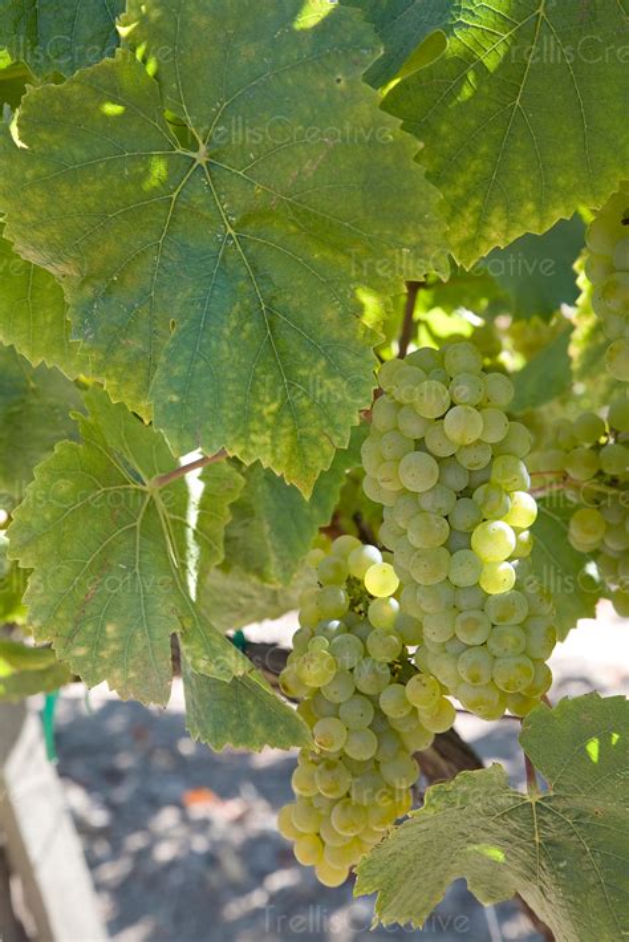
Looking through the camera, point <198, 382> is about 58.5 cm away.
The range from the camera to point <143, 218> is 59.4 cm.
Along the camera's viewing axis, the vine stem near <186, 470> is 68.3 cm out.
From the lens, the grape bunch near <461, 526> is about 59.3 cm away.
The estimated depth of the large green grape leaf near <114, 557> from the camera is 66.0 cm.
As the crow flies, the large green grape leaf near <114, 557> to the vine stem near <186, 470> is 4.8 cm.
